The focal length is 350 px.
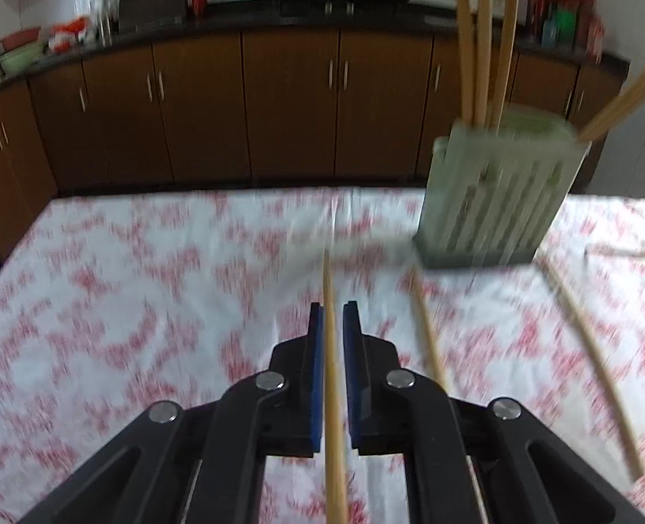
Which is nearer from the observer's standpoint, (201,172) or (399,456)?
(399,456)

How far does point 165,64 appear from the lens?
3.627ft

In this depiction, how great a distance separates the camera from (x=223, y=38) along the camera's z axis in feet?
3.486

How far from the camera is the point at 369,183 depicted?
155.6 centimetres

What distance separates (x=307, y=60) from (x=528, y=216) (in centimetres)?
116.6

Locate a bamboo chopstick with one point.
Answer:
(334, 402)

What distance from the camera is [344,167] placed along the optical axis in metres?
1.487

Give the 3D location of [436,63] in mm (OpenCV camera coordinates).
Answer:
(457, -784, 1160)

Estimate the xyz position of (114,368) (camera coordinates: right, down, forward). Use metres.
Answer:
(-0.158, 0.085, 0.221)

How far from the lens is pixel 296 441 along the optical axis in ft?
0.224

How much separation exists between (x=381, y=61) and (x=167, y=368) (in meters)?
1.304

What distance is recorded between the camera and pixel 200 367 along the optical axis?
23.1 centimetres

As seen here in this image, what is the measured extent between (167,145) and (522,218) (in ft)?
4.814

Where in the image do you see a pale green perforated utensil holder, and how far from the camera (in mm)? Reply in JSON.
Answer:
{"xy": [495, 200], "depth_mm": 251}

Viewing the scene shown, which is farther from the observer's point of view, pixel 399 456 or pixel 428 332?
pixel 428 332

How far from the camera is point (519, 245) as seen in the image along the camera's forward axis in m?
0.292

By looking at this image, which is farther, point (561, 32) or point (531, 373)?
point (561, 32)

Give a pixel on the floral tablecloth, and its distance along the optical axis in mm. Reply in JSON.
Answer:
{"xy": [122, 340], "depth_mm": 240}

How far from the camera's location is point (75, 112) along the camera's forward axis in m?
1.180

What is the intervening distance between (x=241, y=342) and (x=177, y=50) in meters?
1.301
